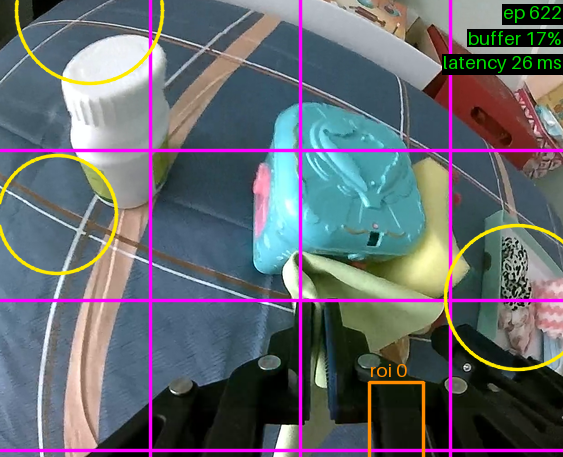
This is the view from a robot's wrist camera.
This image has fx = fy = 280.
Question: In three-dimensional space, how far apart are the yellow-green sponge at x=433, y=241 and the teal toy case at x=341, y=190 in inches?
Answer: Around 2.2 inches.

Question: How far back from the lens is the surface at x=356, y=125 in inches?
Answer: Around 5.4 inches.

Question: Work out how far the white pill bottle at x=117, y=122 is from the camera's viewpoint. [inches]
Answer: Around 4.0 inches.

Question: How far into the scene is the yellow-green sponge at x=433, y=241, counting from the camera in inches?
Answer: Around 5.1 inches.

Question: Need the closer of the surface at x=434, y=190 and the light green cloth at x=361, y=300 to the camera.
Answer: The light green cloth at x=361, y=300.

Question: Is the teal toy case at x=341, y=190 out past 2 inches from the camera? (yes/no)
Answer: Yes.

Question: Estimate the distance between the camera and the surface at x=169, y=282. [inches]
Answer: Around 6.4 inches.

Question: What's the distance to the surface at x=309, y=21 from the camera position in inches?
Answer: Around 13.8 inches.

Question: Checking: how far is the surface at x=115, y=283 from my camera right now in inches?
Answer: Around 5.9 inches.

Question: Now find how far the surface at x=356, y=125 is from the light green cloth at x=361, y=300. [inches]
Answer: Around 3.6 inches.

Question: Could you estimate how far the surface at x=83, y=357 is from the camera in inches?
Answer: Around 4.9 inches.

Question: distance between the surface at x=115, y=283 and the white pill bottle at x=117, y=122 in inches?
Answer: Around 3.8 inches.

